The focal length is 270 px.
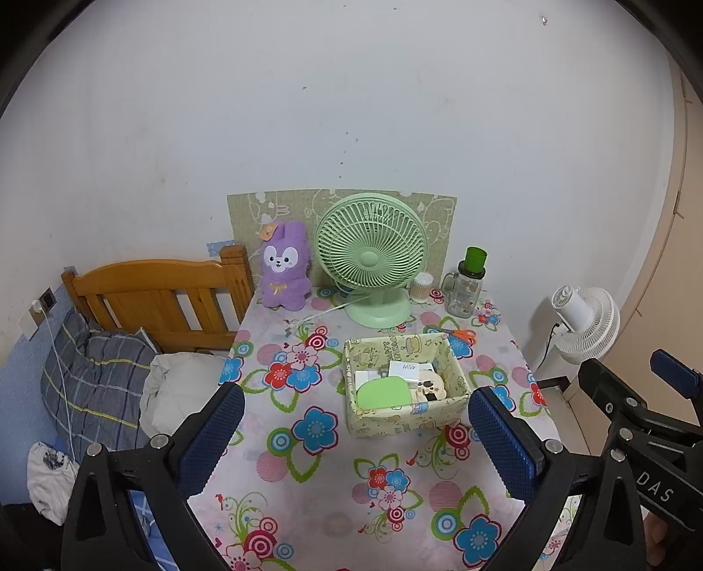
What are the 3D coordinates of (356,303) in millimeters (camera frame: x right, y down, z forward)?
(6, -9, 694)

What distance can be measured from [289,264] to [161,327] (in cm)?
62.3

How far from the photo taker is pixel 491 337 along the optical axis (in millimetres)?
629

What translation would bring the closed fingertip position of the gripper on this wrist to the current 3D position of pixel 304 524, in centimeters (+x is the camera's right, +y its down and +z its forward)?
(-7.6, 29.3, 17.6)

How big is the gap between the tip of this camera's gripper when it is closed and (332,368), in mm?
435

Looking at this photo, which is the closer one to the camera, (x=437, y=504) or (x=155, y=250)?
(x=437, y=504)

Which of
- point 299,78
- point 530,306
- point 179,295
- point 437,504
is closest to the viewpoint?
point 437,504

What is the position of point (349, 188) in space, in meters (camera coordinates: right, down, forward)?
(-0.014, -0.288, 0.610)

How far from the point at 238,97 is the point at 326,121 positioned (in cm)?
22.2

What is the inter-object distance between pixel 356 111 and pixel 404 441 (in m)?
0.68

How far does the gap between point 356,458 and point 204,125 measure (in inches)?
30.92

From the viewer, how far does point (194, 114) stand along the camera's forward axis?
0.44m

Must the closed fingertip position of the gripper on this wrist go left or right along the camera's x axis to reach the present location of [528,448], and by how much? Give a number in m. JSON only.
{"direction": "right", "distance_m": 0.054}

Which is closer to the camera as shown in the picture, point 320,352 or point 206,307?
point 320,352

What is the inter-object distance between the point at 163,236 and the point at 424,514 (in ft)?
3.05

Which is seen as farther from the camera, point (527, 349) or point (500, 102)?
point (527, 349)

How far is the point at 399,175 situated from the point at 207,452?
65.6cm

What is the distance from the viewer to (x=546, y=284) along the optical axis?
0.80 metres

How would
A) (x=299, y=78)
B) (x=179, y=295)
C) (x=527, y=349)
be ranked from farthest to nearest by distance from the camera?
1. (x=527, y=349)
2. (x=179, y=295)
3. (x=299, y=78)

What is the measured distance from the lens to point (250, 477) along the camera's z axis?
0.36m

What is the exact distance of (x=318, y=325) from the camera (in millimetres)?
656

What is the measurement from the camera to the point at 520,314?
88.8 cm

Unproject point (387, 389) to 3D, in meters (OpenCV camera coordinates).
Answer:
(0.055, 0.138, 0.438)

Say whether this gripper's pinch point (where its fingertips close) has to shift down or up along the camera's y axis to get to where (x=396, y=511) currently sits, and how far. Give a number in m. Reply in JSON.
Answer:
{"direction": "down", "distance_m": 0.281}

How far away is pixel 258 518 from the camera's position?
305 mm

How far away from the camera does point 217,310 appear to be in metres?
0.80

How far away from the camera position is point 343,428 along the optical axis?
1.463ft
